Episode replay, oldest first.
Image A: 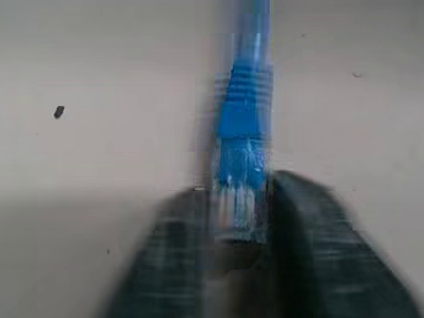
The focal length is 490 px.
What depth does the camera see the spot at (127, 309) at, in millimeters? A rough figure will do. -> 66
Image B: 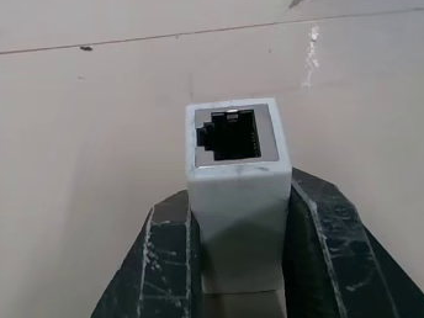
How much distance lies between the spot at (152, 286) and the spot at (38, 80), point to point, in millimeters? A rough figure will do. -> 104
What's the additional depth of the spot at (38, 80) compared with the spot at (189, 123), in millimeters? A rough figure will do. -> 60
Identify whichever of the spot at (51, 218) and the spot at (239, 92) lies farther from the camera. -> spot at (239, 92)
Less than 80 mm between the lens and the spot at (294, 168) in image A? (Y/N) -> N
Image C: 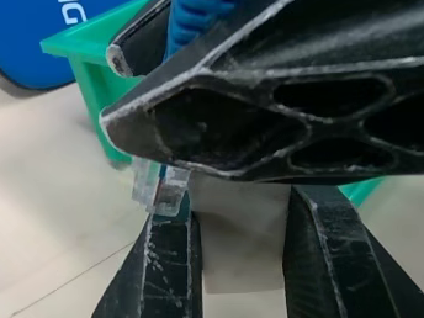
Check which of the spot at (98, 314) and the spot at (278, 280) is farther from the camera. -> spot at (278, 280)
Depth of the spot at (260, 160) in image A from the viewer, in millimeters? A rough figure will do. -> 100
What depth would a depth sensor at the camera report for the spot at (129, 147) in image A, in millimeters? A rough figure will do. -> 110
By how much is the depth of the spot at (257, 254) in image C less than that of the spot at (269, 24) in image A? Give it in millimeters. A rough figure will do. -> 31
